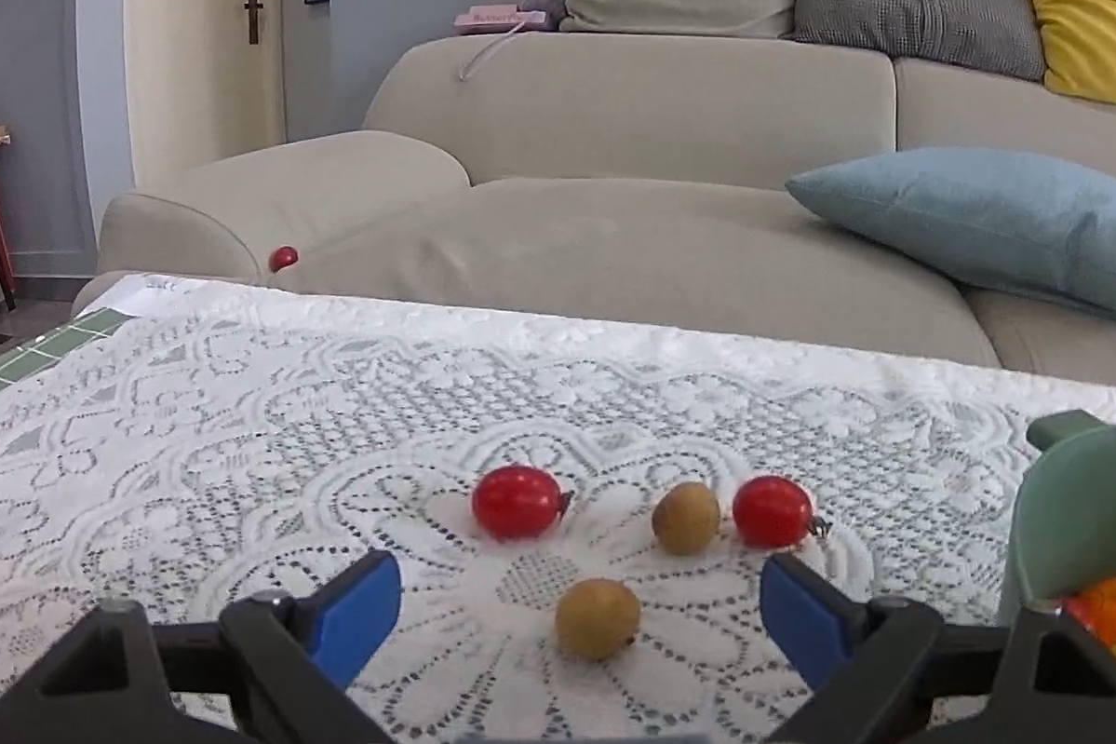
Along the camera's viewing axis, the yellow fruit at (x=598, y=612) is 21 cm out.
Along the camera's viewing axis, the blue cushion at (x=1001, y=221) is 57 cm out.
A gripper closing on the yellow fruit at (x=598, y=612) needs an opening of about 3 cm.
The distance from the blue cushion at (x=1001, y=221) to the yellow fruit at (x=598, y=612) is 58 cm.
